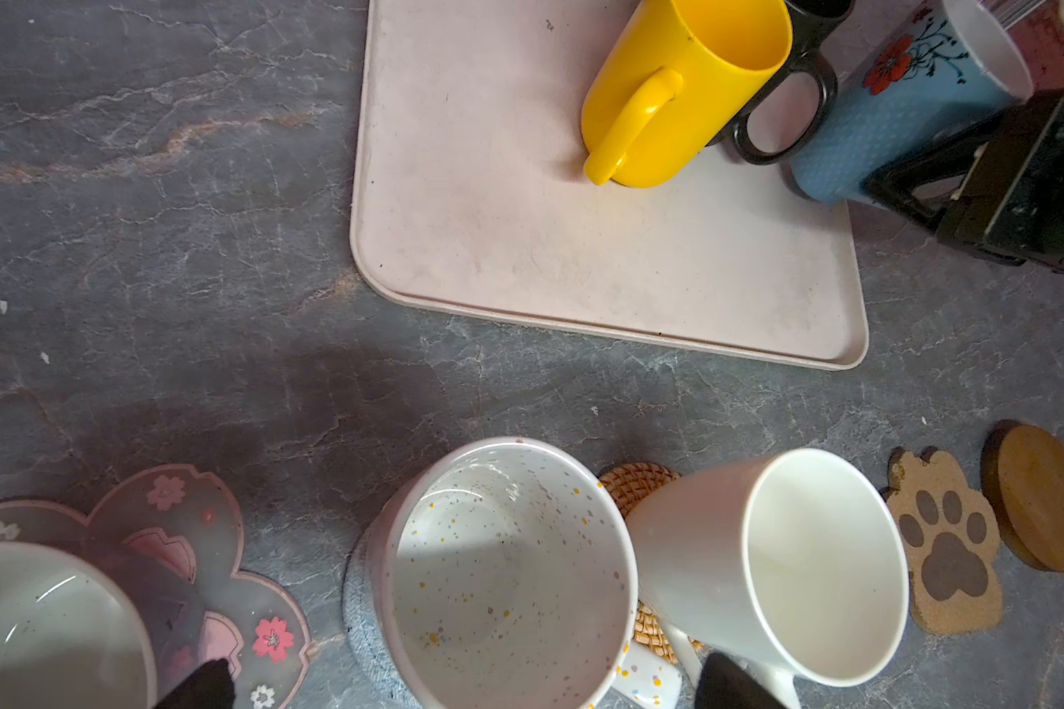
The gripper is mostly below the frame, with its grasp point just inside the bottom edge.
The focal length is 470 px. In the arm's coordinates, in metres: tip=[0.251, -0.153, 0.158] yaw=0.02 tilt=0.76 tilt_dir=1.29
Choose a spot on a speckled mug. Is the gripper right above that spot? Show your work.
Speckled mug: pixel (500, 564)
Where the gripper would land: (414, 639)
Offset right in the image ~ 0.058 m
Offset up in the image ~ 0.017 m
Image right, in the arm's axes = (cos(yaw), sin(yaw)) = (cos(0.02), sin(0.02)) = (1.000, 0.020)
Image up, in the arm's axes = (-sin(yaw), cos(yaw)) = (-0.020, 1.000)
Move = offset right * image right + offset up * image up = 0.058 * (1.000, 0.020) + 0.017 * (-0.020, 1.000) = (0.058, 0.018) m
New position = tip + move = (0.251, -0.153) + (0.058, 0.018) = (0.309, -0.135) m
Distance to move = sqrt(0.058**2 + 0.018**2) = 0.061 m
Lined up (within 0.02 m)? 0.061 >= 0.02, so no
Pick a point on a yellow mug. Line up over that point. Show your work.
Yellow mug: pixel (695, 53)
Where the gripper would land: (414, 639)
Offset right in the image ~ 0.139 m
Offset up in the image ~ 0.249 m
Image right, in the arm's axes = (cos(yaw), sin(yaw)) = (cos(0.02), sin(0.02)) = (1.000, 0.020)
Image up, in the arm's axes = (-sin(yaw), cos(yaw)) = (-0.020, 1.000)
Move = offset right * image right + offset up * image up = 0.139 * (1.000, 0.020) + 0.249 * (-0.020, 1.000) = (0.134, 0.252) m
New position = tip + move = (0.251, -0.153) + (0.134, 0.252) = (0.385, 0.099) m
Distance to move = sqrt(0.134**2 + 0.252**2) = 0.285 m
Lined up before moving (within 0.02 m)? 0.285 >= 0.02, so no
